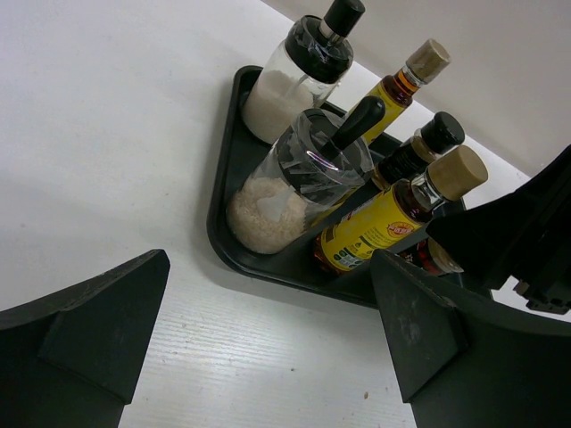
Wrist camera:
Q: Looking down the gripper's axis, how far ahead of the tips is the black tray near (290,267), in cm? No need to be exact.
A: 7 centimeters along the approach axis.
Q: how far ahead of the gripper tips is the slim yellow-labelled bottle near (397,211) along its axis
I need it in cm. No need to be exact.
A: 8 centimeters in the pointing direction.
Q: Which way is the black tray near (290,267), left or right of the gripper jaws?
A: Right, judging by the image.
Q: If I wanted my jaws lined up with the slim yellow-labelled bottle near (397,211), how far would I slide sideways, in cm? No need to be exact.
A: 9 centimeters right, approximately.
